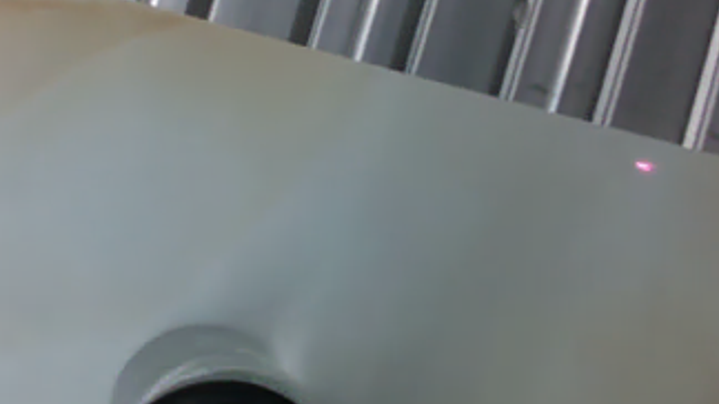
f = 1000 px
The range from the camera to the spot at pixel column 646, row 67 is 414 mm.
From the viewpoint of this photo, the spot at pixel column 569, row 114 is 406 mm away.
The 3D distance between the spot at pixel column 644, row 347 and the spot at pixel column 103, row 274 comes to 213 mm.
